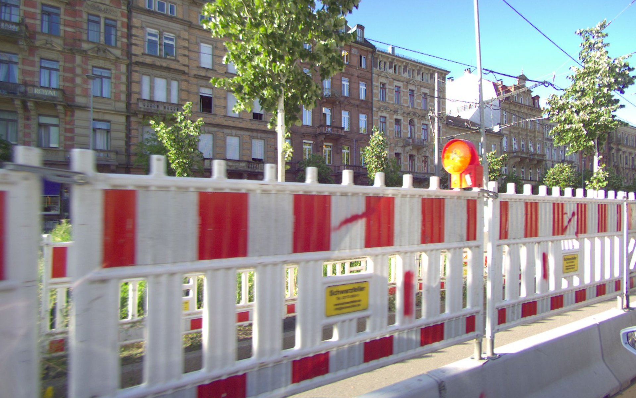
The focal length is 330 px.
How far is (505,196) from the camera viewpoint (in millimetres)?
50195

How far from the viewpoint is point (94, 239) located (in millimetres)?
10857

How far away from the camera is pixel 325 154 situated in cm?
3405

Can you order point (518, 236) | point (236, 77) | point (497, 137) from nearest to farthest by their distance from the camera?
point (236, 77), point (518, 236), point (497, 137)

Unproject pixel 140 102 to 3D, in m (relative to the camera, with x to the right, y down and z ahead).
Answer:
(-0.60, -0.32, 1.10)

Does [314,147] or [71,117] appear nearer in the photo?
[71,117]

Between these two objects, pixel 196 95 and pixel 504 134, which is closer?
pixel 196 95

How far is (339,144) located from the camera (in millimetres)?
34009

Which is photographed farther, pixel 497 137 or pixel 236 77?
pixel 497 137

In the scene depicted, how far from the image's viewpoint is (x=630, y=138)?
7382 cm

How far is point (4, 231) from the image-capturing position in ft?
36.6

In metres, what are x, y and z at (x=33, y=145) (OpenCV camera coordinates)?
(-19.68, -3.69, 22.37)

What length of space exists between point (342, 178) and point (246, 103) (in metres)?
33.7

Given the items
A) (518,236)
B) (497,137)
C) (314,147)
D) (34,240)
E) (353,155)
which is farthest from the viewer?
(497,137)

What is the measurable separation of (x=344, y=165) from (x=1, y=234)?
2892cm

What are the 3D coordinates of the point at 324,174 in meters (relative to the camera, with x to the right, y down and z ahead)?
(0.30, -2.21, 27.52)

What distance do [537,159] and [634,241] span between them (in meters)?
58.4

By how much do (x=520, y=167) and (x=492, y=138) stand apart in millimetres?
8584

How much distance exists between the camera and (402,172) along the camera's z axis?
103 feet

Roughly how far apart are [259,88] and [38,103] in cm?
2926

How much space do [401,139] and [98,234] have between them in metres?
34.0

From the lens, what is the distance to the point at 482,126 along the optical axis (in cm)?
632

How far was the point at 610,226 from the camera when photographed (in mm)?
3160
